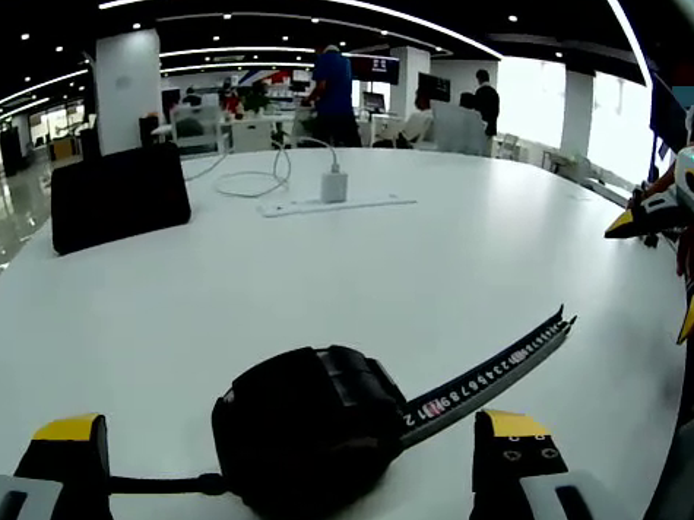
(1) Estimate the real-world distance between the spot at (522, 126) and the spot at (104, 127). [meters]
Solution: 7.31 m
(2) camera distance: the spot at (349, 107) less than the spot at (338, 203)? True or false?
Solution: False
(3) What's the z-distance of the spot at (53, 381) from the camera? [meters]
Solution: 0.14 m
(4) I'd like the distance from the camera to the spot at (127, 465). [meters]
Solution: 0.12 m
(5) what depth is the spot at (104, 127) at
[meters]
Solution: 3.51 m
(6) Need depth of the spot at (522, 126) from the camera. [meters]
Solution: 4.80 m
